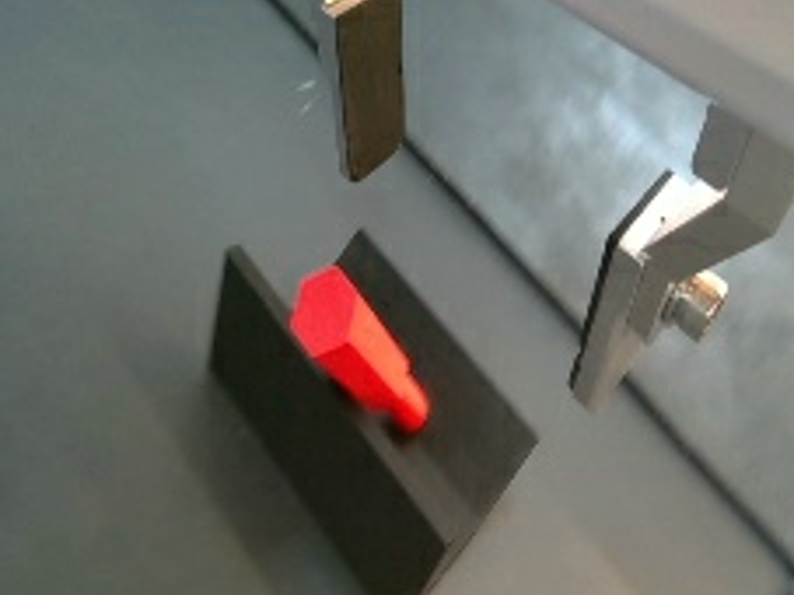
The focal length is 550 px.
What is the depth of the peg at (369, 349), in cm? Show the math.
Real span ≈ 2.5 cm
Endpoints: (332, 377), (391, 333)
Span in the image = sqrt((391 - 332)^2 + (377 - 333)^2) = 74 px
Depth = focal length * real span / span in the image = 550 * 2.5 / 74 = 18.6 cm
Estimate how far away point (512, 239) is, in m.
0.405
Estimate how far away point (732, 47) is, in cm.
6.6
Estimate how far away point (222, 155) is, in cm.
32.7
